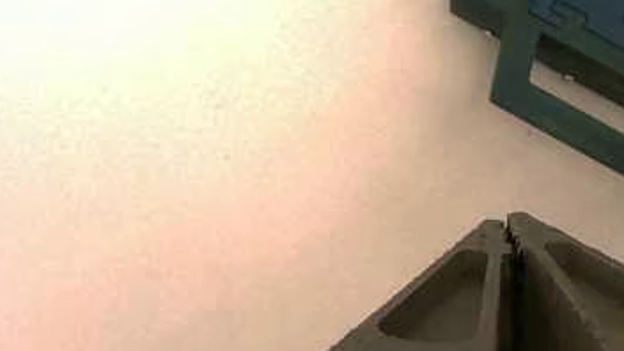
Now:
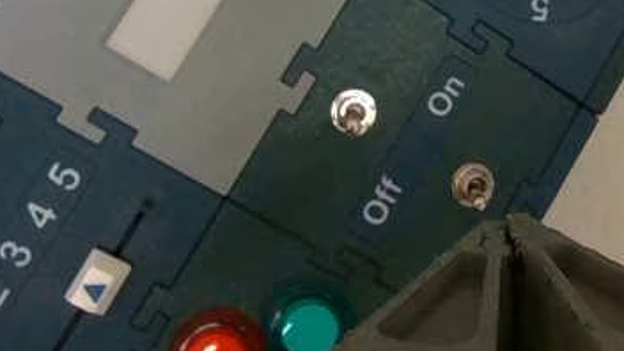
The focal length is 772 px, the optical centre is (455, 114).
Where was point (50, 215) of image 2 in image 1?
out of view
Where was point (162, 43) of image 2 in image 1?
out of view
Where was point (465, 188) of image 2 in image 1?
out of view
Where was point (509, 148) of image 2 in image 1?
out of view
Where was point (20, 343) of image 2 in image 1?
out of view
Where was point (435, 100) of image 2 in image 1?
out of view
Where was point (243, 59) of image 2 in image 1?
out of view
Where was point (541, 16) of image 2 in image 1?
out of view
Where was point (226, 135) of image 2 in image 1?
out of view
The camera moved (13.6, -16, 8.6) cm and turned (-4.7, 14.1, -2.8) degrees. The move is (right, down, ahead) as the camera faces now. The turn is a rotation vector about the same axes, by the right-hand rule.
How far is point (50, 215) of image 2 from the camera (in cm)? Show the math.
Match in image 1: out of view, so can't triangulate
Depth by eye ≈ 25.7 cm
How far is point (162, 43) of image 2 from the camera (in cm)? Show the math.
Match in image 1: out of view, so can't triangulate
Depth by eye ≈ 26.5 cm
